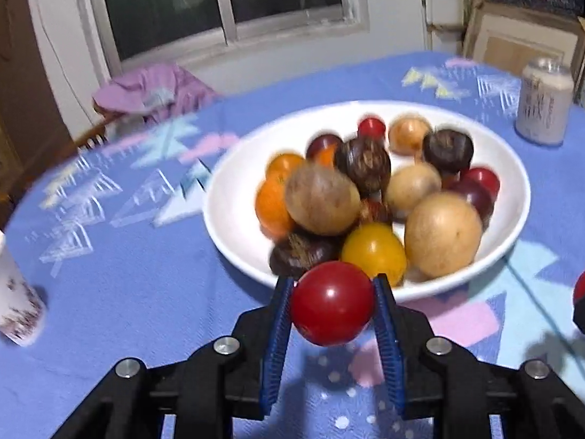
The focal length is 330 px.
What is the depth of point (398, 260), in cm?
17.0
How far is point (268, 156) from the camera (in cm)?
31.1
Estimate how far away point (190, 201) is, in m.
0.303
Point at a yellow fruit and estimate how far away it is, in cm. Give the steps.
Location: (373, 252)
Endpoints: (346, 238), (407, 263)
Apparent size = sqrt((407 - 346)^2 + (263 - 238)^2) = 66 px
Physical size ≈ 3.6 cm
Depth = focal length * physical size / apparent size = 330 * 3.6 / 66 = 18.0 cm
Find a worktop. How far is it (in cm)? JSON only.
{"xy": [133, 310], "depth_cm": 20.1}
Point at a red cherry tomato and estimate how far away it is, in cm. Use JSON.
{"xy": [333, 303], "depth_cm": 10.3}
